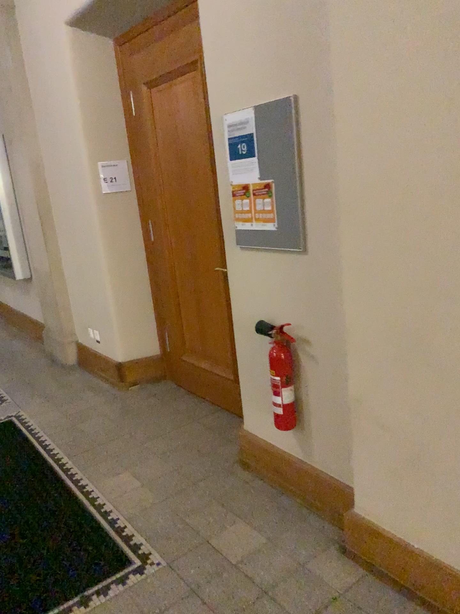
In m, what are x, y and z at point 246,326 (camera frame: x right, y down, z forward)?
(0.09, 0.13, 2.53)

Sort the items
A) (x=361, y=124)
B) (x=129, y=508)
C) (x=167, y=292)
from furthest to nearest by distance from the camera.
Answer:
(x=167, y=292)
(x=129, y=508)
(x=361, y=124)

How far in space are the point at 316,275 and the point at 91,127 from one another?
2.31 m

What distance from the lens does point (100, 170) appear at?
3.67 meters

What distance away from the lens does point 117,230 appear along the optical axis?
3.82 m

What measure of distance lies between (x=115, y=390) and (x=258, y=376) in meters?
1.83

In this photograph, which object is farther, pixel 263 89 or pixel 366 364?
pixel 263 89

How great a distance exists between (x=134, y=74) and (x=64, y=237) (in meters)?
1.57

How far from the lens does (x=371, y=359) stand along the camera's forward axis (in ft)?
5.92

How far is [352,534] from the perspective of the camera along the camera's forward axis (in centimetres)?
203

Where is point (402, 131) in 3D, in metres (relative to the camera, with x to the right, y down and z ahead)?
(0.50, -0.49, 1.48)

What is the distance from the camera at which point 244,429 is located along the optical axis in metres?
2.71

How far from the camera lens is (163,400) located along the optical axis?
12.2ft

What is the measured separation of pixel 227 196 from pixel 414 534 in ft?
5.16

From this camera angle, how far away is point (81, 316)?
4527mm

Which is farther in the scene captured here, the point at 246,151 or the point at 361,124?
the point at 246,151

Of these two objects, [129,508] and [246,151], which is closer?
[246,151]

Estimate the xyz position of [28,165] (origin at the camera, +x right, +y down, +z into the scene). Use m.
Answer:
(-1.84, -1.24, 4.66)

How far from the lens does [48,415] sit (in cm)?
368

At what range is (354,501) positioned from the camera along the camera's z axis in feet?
6.86

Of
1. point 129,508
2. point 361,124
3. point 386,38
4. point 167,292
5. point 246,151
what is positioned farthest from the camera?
point 167,292

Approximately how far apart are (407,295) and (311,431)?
0.97 m

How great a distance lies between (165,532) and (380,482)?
1.02 metres
